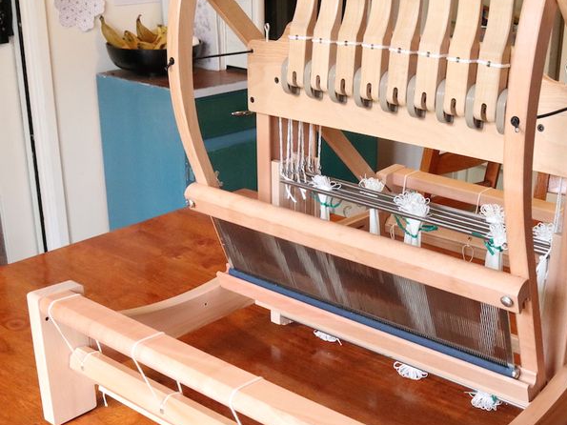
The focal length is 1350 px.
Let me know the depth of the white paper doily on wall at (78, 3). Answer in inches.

149.2

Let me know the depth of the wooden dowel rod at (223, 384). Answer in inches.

78.5

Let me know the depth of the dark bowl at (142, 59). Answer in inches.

148.9

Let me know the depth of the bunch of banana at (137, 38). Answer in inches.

153.4

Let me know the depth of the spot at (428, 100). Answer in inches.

81.1

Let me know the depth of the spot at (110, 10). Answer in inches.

153.1

